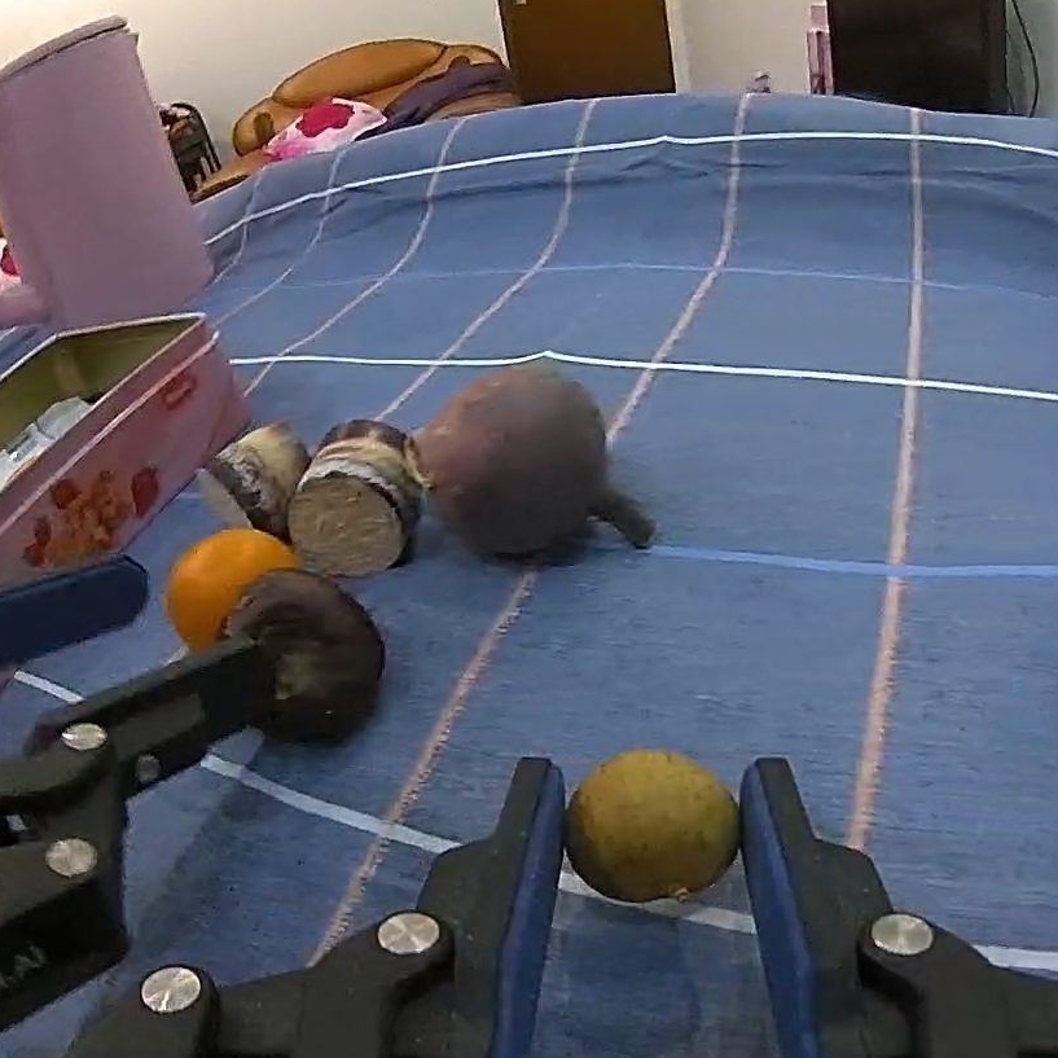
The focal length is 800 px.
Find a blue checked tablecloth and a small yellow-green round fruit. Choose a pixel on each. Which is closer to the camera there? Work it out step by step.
Blue checked tablecloth: at (1026, 527), depth ~ 18.8 cm
Small yellow-green round fruit: at (653, 825), depth ~ 11.0 cm
Depths: 11.0 < 18.8
Answer: small yellow-green round fruit
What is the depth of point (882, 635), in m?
0.17
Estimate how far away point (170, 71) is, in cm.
304.4
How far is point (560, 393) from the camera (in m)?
0.19
